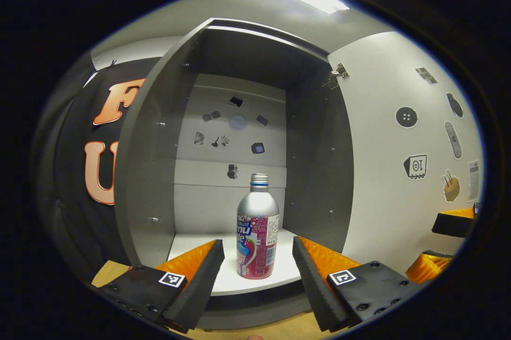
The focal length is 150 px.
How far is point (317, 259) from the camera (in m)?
0.092
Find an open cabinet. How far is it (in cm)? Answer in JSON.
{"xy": [153, 156], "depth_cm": 17.9}
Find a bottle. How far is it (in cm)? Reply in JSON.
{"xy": [257, 226], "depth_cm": 18.3}
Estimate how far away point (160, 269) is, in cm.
7.0
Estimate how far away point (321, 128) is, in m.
0.349
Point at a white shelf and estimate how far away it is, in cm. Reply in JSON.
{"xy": [280, 278], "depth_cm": 18.7}
